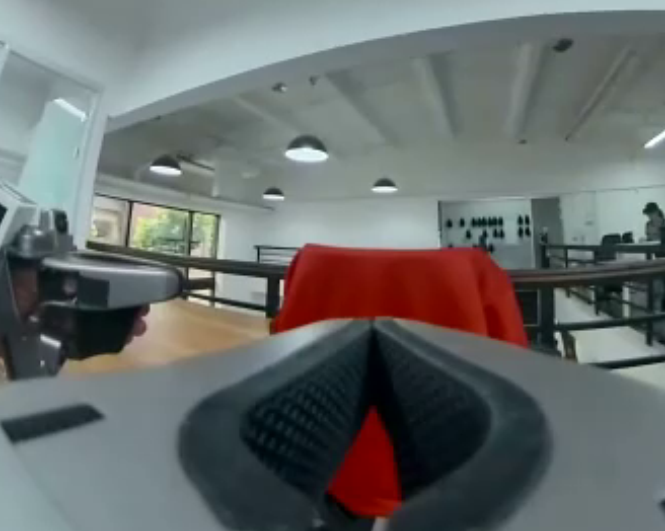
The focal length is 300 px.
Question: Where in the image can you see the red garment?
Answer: column 390, row 284

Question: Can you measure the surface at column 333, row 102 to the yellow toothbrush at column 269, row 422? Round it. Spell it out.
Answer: Yellow toothbrush not visible.

